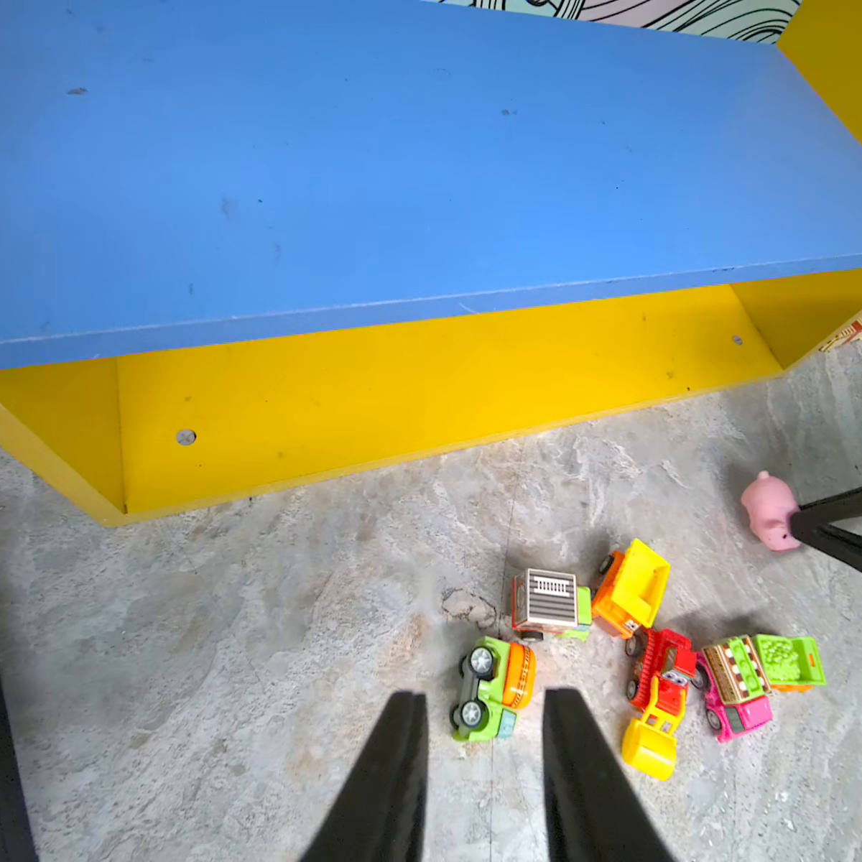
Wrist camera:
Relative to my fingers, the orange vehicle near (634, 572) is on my right.
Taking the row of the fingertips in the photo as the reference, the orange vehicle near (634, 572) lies above it.
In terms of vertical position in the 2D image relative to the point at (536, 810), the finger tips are further up.
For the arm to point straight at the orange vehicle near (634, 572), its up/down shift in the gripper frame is 0.11 metres down.
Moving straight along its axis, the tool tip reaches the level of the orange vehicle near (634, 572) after 0.16 metres.
